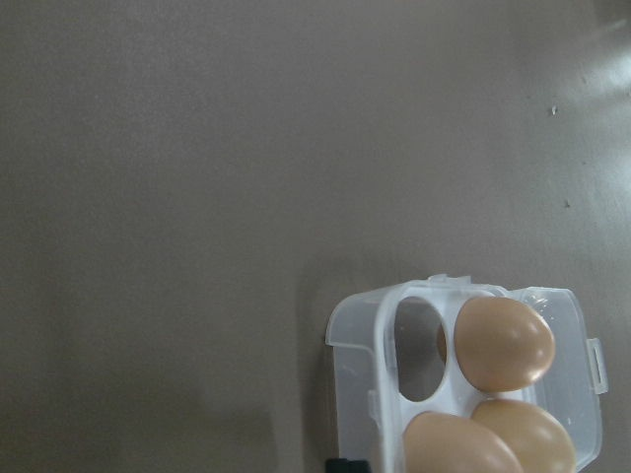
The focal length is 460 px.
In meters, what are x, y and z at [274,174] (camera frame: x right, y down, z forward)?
(-0.018, -0.028, 0.198)

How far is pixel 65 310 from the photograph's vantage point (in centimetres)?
13.7

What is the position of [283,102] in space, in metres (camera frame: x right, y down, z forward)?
(-0.015, -0.062, 0.210)

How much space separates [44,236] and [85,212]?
0.046ft

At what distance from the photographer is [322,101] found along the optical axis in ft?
0.743

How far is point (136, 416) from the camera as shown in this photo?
0.143 meters

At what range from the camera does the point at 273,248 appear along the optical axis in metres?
0.190

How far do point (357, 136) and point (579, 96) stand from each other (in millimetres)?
364

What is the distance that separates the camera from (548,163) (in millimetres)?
391

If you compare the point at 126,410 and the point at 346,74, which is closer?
the point at 126,410

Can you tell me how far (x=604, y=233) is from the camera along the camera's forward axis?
17.56 inches

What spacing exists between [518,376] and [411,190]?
0.112m

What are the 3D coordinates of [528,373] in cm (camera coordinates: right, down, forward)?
(8.9, 5.6, 19.2)

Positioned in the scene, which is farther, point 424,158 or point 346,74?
point 424,158

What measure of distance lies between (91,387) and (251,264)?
70 millimetres

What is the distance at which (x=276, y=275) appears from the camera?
188 millimetres

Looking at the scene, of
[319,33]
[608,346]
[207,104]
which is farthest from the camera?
[608,346]

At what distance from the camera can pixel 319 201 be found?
0.212m

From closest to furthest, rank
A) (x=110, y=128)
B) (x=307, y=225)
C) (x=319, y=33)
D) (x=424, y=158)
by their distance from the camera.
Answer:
(x=110, y=128) < (x=307, y=225) < (x=319, y=33) < (x=424, y=158)

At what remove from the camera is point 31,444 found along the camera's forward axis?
12.5cm

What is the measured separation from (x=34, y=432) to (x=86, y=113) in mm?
98

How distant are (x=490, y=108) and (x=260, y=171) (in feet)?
0.735
